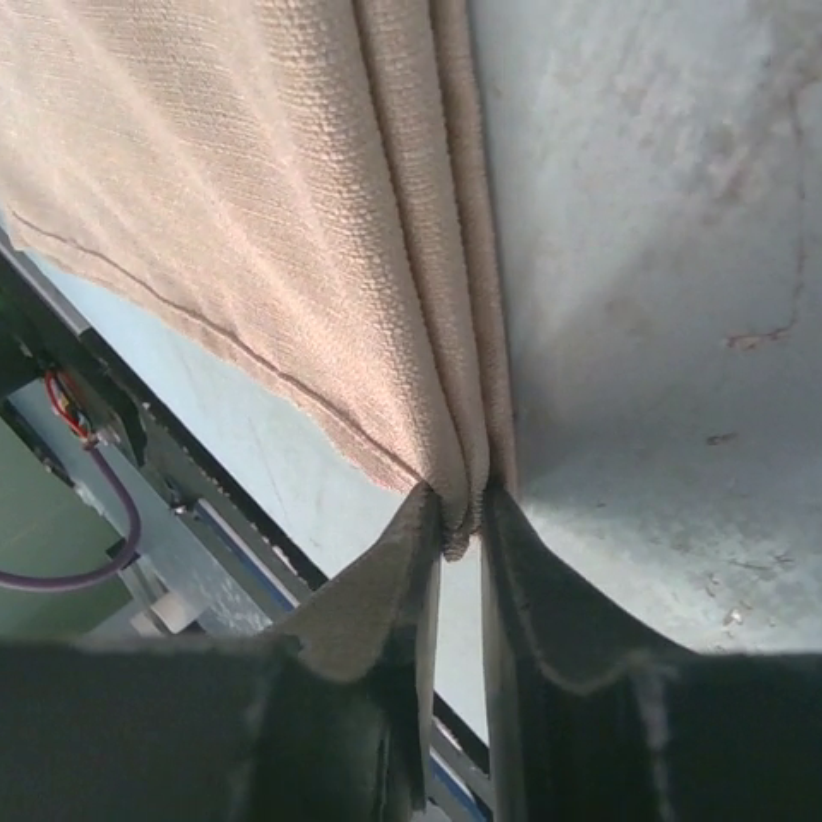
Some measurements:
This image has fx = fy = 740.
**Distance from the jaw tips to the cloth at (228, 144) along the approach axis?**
~46 mm

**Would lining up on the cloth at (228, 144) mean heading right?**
no

